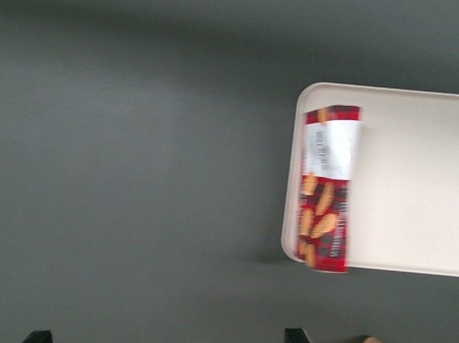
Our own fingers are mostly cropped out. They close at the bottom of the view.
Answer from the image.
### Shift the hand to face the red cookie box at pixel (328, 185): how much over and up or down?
187 mm right, 21 mm up.

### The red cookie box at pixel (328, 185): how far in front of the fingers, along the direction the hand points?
353 mm.

